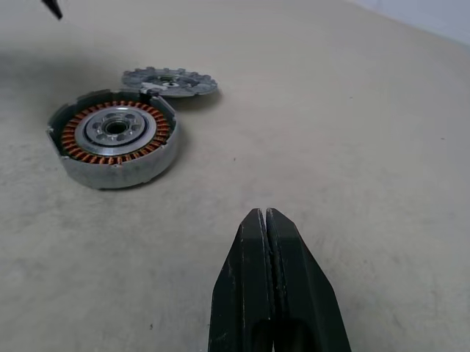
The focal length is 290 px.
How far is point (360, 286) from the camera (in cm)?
15.1
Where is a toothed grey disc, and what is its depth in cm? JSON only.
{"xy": [170, 83], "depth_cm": 24.5}
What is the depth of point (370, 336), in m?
0.135
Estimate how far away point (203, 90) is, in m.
0.242
